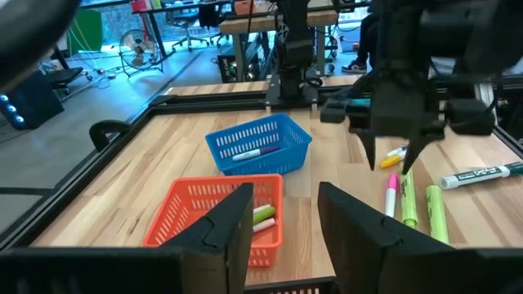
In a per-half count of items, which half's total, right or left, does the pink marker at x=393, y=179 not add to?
left

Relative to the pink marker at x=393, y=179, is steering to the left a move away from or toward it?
away from

